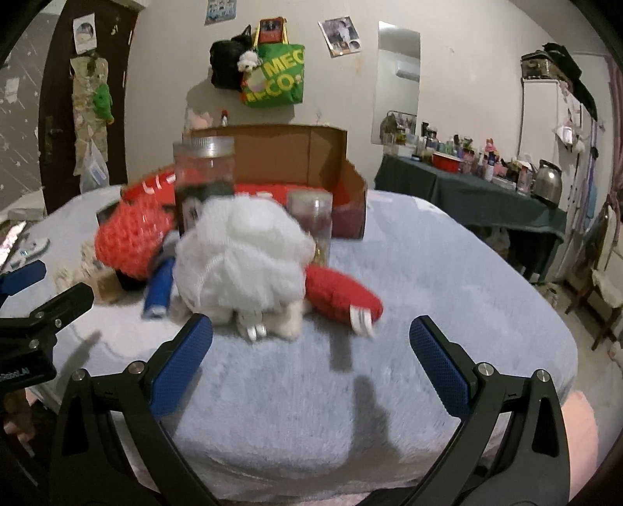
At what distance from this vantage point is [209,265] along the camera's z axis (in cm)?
13.5

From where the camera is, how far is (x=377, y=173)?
1.454m

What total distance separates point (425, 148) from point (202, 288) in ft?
4.617

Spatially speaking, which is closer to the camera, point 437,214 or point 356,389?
point 356,389

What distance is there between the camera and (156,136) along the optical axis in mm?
1286

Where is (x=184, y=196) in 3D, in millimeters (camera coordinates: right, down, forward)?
(-102, -43, 176)

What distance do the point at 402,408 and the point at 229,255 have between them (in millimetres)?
137

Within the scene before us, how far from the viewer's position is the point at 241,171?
511 millimetres

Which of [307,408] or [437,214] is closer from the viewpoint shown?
[307,408]

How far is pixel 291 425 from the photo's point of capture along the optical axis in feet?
0.331

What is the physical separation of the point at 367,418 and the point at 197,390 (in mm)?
99

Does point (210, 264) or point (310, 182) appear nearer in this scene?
point (210, 264)

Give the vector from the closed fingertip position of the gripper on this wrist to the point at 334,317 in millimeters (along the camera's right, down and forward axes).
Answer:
(17, 13, 38)

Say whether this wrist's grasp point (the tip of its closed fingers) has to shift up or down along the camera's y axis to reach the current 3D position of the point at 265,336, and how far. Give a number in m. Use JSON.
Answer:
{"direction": "down", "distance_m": 0.025}

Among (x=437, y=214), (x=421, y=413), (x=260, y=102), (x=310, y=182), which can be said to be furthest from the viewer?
(x=260, y=102)

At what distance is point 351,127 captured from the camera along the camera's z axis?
1.317 meters

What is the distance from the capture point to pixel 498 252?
111.1cm

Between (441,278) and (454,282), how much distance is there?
0.017m

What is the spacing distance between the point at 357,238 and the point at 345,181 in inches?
6.43

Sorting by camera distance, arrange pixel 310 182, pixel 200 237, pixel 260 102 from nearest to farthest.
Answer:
pixel 200 237 → pixel 310 182 → pixel 260 102

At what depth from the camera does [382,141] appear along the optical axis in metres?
1.357

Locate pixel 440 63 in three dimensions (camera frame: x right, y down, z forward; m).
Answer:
(0.880, -1.238, 1.062)

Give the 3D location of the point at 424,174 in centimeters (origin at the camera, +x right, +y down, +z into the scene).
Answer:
(47.4, -30.3, 88.1)

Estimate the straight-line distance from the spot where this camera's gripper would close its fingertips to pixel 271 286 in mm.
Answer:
29

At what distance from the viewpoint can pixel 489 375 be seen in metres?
0.056

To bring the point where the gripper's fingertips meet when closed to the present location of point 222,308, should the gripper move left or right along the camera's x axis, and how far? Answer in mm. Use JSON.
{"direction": "left", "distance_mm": 59}

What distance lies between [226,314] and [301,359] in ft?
0.193
